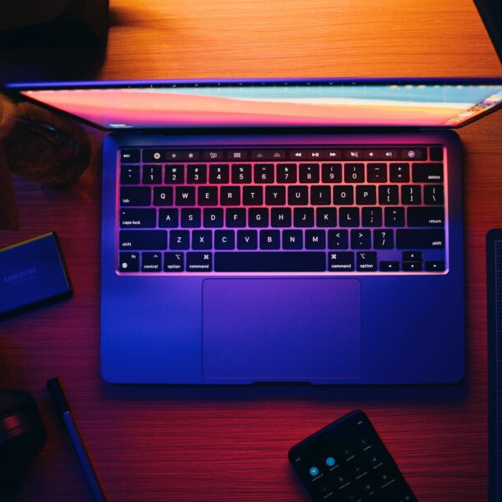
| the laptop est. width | 0.285 meters |
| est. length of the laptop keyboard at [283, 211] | 0.262 meters |
